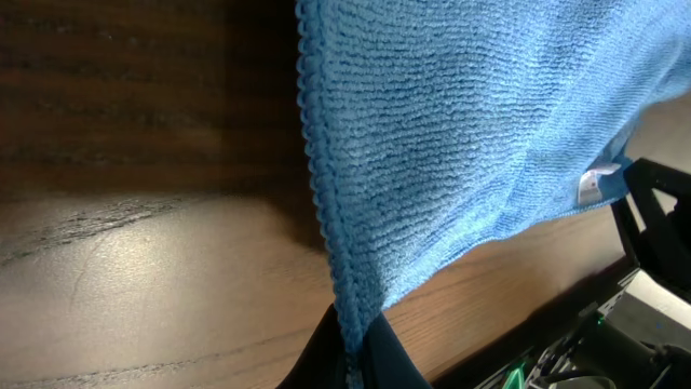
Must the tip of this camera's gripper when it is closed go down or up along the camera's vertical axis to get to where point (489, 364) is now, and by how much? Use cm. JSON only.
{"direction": "down", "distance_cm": 11.7}

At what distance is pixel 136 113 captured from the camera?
0.075 meters

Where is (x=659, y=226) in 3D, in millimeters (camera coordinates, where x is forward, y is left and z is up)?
(209, -187, -19)

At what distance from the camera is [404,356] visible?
64mm

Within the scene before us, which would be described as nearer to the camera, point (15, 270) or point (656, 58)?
point (15, 270)

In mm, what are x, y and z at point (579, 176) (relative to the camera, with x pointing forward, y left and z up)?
(233, -155, 13)

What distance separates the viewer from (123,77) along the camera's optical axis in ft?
0.232

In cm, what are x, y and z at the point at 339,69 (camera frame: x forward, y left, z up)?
(9.0, 0.2, 3.2)

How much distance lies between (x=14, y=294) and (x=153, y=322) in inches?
1.34

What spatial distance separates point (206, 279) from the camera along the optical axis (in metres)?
0.107

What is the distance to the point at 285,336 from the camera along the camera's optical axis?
5.63 inches

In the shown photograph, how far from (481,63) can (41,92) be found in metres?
0.122

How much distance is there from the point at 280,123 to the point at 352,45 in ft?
0.092

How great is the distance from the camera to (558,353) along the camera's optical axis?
37.3cm

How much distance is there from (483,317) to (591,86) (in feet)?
0.585

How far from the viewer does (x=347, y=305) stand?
8.2 cm

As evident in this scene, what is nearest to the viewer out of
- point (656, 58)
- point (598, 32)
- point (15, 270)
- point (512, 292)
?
point (15, 270)

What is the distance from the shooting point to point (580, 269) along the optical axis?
1.265 ft

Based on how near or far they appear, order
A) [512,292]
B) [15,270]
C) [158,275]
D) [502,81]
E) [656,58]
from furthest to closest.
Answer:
[512,292] → [656,58] → [502,81] → [158,275] → [15,270]

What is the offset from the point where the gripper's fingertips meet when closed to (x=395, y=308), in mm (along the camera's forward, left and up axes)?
(91, -26, -26)

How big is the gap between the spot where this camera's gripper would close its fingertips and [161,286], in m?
0.053

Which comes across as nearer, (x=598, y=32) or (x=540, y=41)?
(x=540, y=41)

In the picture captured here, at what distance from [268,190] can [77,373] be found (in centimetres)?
7.3

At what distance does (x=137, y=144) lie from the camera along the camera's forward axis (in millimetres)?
78

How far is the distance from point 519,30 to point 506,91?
0.073 feet

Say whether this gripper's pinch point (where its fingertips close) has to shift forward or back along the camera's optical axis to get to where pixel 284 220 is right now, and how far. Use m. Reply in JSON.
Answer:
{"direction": "forward", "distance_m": 0.018}
